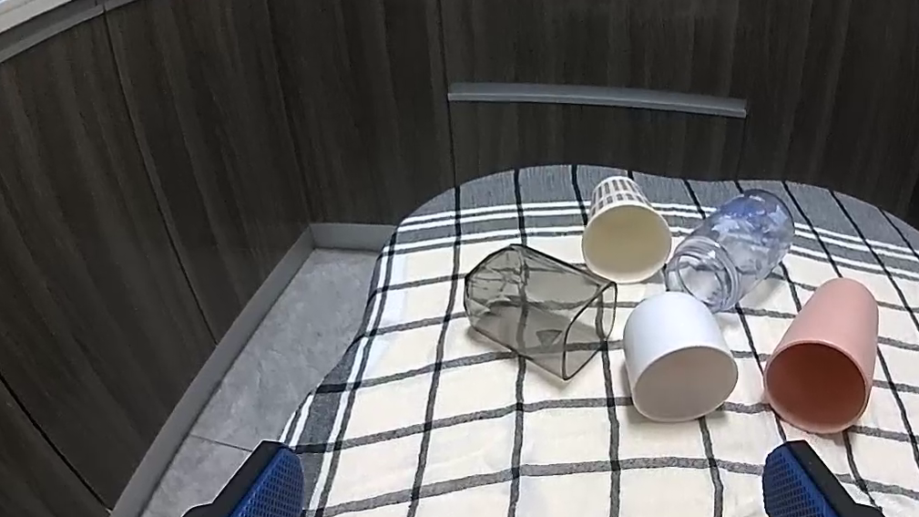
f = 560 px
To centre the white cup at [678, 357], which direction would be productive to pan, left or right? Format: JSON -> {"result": "right"}
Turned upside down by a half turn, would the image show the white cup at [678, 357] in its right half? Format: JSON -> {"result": "no"}
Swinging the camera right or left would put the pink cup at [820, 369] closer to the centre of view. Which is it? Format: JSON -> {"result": "right"}
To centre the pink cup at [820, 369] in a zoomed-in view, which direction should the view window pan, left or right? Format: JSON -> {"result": "right"}
